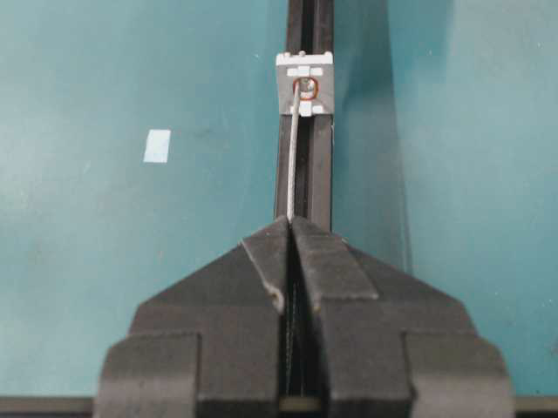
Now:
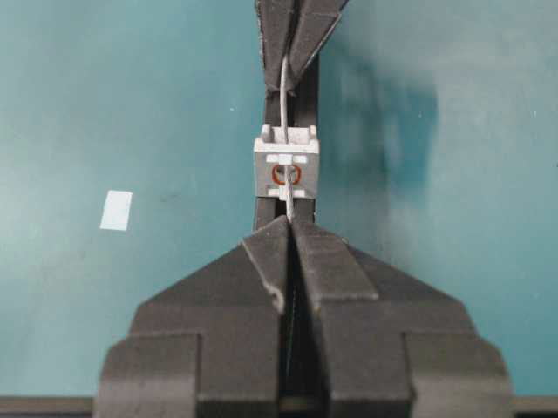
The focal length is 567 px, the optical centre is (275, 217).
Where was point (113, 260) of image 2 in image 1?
[156, 188]
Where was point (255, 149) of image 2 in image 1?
[277, 63]
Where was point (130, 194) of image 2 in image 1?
[169, 132]
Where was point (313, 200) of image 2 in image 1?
[331, 116]
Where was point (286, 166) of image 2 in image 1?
[304, 79]
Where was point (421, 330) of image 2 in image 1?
on the gripper
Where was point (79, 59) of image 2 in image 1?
[119, 21]
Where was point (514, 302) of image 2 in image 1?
[520, 208]
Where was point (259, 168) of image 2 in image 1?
[281, 84]
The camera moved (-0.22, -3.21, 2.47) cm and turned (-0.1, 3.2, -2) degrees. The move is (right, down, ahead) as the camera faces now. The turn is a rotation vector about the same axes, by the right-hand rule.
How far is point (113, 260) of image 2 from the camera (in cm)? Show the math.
Same point in image 1: (156, 188)
Lens distortion: small
Corrected for the turn = (156, 188) rotated by (0.1, -3.2, 2) degrees = (124, 182)
Shift in y = 182 - 260 = -78 px
Pixels from centre = 182 - 217 = -35 px
Depth = (focal length · move down - pixels from centre · move ahead) / shift = (567 · (-3.21) - (-35) · 2.47) / (-78) = (-1820.07 - (-86.45)) / (-78) = -1733.62 / (-78) = 22.2 cm
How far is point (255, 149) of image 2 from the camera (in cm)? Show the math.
Same point in image 1: (277, 63)
Lens distortion: small
Corrected for the turn = (277, 63) rotated by (0.1, -3.2, 2) degrees = (251, 61)
Shift in y = 61 - 149 = -88 px
Pixels from centre = 61 - 217 = -156 px
Depth = (focal length · move down - pixels from centre · move ahead) / shift = (567 · (-3.21) - (-156) · 2.47) / (-88) = (-1820.07 - (-385.32)) / (-88) = -1434.75 / (-88) = 16.3 cm
